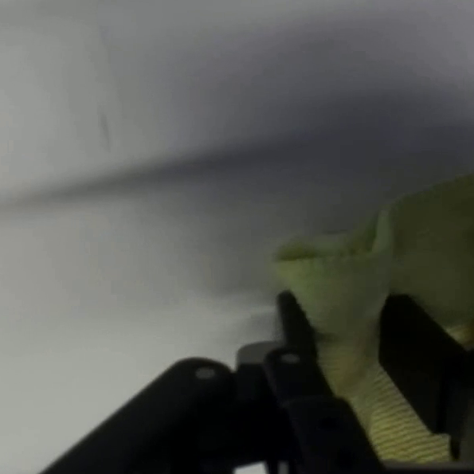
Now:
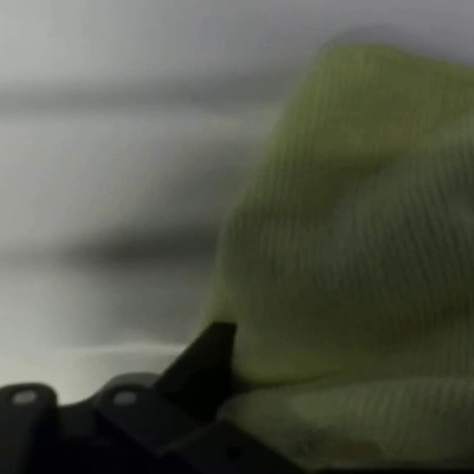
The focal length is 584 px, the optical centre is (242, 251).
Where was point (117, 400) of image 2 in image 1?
on the gripper
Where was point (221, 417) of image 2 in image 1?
on the gripper
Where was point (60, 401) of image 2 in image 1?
on the gripper
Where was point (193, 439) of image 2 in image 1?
on the gripper
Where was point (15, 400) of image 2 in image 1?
on the gripper
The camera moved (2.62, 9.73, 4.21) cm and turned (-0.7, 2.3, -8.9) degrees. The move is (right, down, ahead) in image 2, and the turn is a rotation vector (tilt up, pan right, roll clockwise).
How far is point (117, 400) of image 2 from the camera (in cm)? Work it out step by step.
Same point in image 1: it moves with the camera, so can't triangulate
Estimated depth ≈ 11.1 cm
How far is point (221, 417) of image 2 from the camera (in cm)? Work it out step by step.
Same point in image 1: it moves with the camera, so can't triangulate
Estimated depth ≈ 9.8 cm
